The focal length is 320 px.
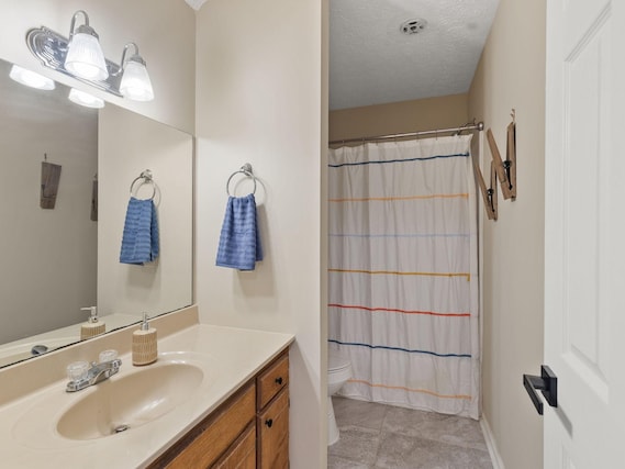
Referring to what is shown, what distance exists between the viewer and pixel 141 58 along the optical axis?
1281mm

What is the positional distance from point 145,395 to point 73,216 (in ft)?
2.30

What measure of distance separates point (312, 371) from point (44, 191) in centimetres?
126

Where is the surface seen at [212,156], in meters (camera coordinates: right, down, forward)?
(-0.52, -0.40, 1.66)

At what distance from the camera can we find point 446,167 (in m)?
2.37

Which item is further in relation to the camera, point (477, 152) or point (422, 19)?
point (477, 152)

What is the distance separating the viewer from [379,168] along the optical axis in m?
2.56

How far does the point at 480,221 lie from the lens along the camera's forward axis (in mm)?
2263

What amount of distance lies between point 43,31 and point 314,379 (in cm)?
166

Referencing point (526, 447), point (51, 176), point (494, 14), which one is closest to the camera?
point (51, 176)

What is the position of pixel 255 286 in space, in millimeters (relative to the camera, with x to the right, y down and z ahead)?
(-282, 255, 1582)

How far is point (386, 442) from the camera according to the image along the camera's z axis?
205 centimetres

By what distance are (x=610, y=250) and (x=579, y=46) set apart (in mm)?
428

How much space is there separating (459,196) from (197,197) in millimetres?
1817

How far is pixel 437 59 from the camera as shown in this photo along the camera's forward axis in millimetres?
2229

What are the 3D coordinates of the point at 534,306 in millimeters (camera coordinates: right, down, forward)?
(849, 277, 1210)

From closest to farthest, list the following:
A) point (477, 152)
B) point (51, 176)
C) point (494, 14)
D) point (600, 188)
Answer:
1. point (600, 188)
2. point (51, 176)
3. point (494, 14)
4. point (477, 152)

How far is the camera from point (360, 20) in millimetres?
1841

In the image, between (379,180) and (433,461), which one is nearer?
(433,461)

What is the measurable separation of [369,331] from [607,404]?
7.04ft

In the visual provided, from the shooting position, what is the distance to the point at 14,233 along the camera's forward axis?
1010 millimetres

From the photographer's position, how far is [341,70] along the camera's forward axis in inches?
94.0

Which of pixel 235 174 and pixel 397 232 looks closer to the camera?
pixel 235 174
